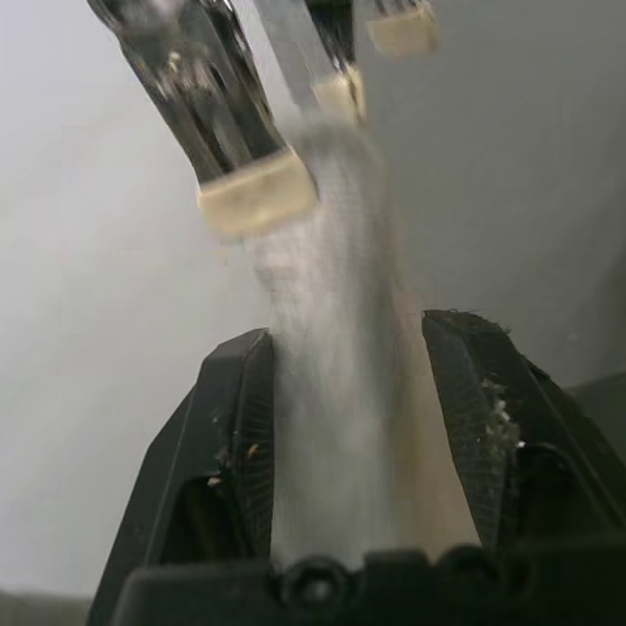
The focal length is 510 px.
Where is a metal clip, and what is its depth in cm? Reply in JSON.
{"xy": [236, 151], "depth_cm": 8.5}
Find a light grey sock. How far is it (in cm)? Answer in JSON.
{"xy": [331, 326], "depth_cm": 9.9}
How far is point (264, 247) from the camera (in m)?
0.098
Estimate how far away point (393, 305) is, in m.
0.104
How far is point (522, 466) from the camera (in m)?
0.065
